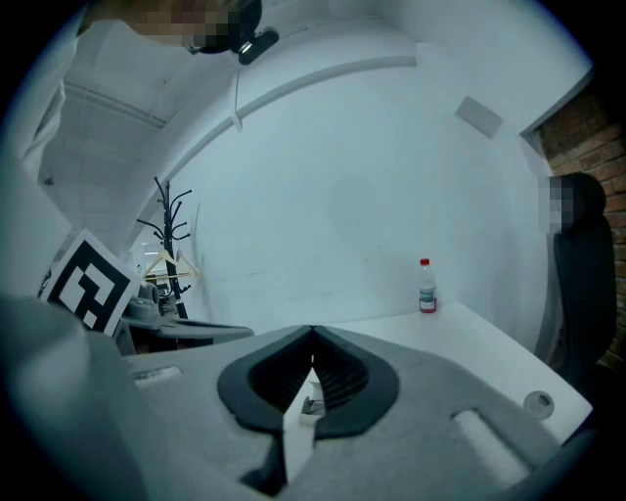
From where this photo was taken, how far away is the point at (x=391, y=175)?
55.6 cm.

Please report the distance between the lens and the point at (x=414, y=310).
52.9 cm.

Order the point at (x=383, y=261) and the point at (x=209, y=237) by distance to the camera: which is closest?
The point at (x=383, y=261).

Please tell me the depth of the point at (x=319, y=197) as seen from the camera.
65.2 cm.

Please report the distance between the lens and the point at (x=206, y=298).
91.7 cm.

